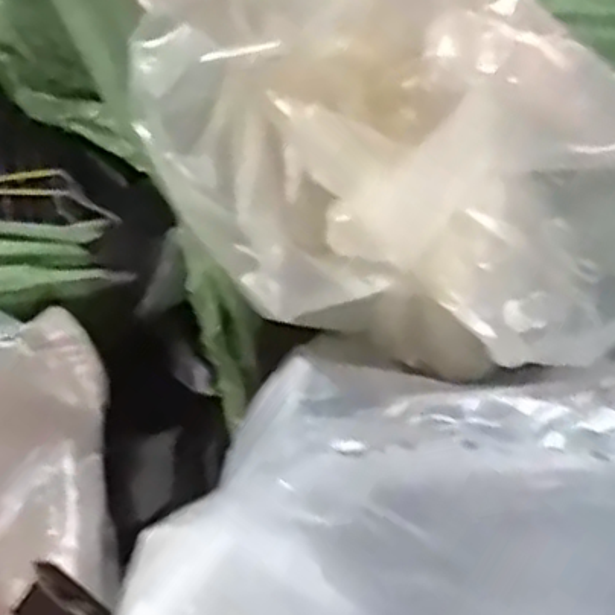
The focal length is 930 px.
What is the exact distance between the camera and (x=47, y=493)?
0.61 meters

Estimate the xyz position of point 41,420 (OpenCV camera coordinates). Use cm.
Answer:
(-17.0, 7.2, 61.8)

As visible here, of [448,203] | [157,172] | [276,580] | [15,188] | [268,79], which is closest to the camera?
[276,580]

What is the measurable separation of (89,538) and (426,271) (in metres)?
0.28

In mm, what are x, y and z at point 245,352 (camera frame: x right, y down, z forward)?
(-41, 30, 627)

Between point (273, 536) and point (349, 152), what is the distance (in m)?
0.25

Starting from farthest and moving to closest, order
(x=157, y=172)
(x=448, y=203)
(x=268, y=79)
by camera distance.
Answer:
(x=157, y=172) → (x=268, y=79) → (x=448, y=203)

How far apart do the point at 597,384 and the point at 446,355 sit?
146 millimetres

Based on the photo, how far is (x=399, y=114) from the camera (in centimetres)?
55.3

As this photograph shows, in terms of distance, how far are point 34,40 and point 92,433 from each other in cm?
26.7

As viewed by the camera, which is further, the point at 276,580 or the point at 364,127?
the point at 364,127

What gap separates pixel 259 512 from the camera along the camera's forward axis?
15.49 inches

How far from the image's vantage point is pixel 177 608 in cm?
38.9

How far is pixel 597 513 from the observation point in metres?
0.42

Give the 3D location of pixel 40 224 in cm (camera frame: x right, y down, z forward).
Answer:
(-18.8, -5.9, 66.9)

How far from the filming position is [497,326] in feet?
1.59

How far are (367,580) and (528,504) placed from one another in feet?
0.26

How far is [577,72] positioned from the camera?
1.381 ft

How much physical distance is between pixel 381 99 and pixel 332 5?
0.06 meters

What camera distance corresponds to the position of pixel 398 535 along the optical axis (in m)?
0.41

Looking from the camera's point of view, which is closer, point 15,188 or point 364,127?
point 364,127

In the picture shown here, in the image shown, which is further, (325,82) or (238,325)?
(238,325)

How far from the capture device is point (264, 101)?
0.55m
